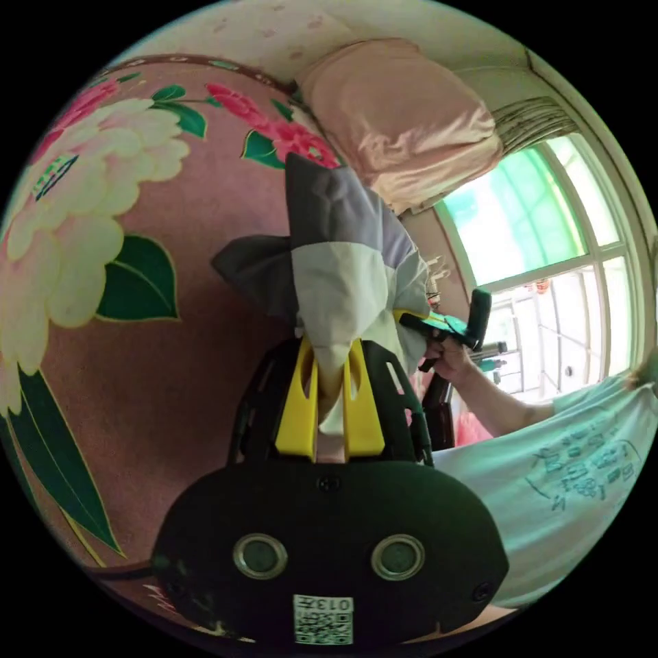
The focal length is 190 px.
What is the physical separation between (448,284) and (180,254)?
1442mm

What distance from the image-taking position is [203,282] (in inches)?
8.77

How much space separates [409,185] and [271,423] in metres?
1.277

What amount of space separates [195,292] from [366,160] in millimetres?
984

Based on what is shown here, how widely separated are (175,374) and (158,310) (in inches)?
3.04

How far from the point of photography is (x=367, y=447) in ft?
0.202

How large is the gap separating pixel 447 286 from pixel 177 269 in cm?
144.6

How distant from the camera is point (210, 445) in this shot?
18.3 cm

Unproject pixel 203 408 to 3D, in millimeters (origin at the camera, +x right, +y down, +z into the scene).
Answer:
(-152, 89, 191)

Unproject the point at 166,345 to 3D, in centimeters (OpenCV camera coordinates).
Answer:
(-18.8, 1.3, 17.4)

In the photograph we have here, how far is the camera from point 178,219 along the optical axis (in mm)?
199

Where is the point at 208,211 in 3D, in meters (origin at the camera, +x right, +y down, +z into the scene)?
(-0.196, -0.195, 0.238)

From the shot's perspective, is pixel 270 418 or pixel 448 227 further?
pixel 448 227

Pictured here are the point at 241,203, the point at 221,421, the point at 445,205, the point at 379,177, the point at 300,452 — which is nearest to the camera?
the point at 300,452

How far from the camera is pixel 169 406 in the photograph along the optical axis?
0.528ft

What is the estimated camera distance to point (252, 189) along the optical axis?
12.41 inches

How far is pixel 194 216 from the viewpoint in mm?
218

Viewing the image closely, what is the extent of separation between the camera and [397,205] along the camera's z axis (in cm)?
104.8

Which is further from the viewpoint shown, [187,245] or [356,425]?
[187,245]

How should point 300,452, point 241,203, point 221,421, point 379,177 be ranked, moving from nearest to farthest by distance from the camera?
point 300,452 → point 221,421 → point 241,203 → point 379,177

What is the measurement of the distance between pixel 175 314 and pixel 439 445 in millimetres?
1039

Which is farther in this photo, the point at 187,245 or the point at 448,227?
the point at 448,227

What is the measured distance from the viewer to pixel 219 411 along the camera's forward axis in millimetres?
205
